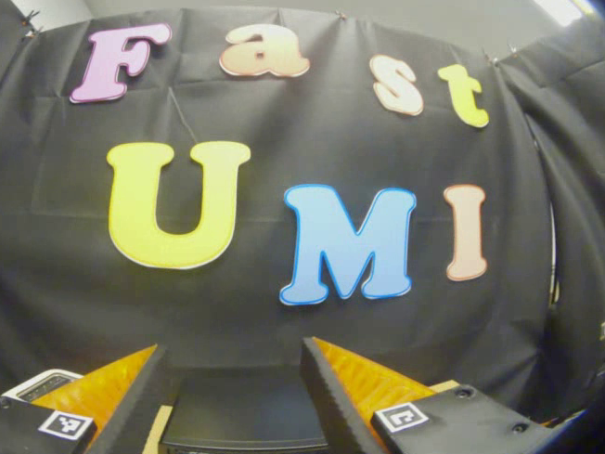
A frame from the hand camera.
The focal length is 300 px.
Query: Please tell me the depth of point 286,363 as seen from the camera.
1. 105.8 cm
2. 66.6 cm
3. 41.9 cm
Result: 2.
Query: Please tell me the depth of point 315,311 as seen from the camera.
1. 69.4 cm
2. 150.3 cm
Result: 1.
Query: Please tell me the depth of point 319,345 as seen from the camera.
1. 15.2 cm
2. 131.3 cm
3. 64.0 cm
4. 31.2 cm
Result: 1.
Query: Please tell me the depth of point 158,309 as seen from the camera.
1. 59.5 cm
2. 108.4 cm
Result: 1.
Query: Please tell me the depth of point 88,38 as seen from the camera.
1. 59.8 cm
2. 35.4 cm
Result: 1.
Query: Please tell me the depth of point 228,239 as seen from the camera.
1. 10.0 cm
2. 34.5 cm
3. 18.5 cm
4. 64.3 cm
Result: 4.
